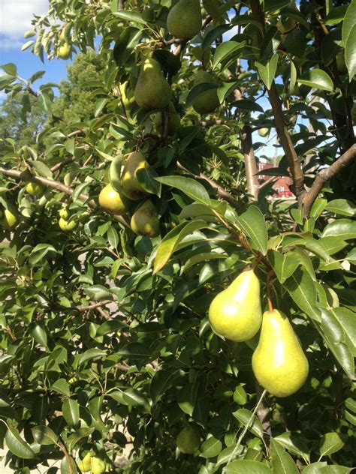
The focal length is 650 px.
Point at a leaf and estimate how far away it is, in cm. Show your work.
Pixel: (174, 241)
Endpoints: (153, 274), (199, 219)
Apparent span = √((199 − 153)² + (274 − 219)²) = 72 px
True span ≈ 8.0 cm
Depth = focal length × true span ÷ apparent span = 650 × 8.0 ÷ 72 = 72.2 cm
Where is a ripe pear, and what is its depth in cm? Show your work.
Pixel: (279, 356)
Endpoints: (273, 310), (285, 396)
Apparent span = √((285 − 273)² + (396 − 310)²) = 87 px
True span ≈ 10.1 cm
Depth = focal length × true span ÷ apparent span = 650 × 10.1 ÷ 87 = 75.5 cm
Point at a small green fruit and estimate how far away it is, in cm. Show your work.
Pixel: (188, 440)
Endpoints: (185, 454), (190, 426)
Apparent span = √((190 − 185)² + (454 − 426)²) = 28 px
True span ≈ 5.3 cm
Depth = focal length × true span ÷ apparent span = 650 × 5.3 ÷ 28 = 123.0 cm
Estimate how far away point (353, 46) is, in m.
0.715
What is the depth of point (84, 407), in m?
1.190
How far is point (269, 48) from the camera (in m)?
0.876
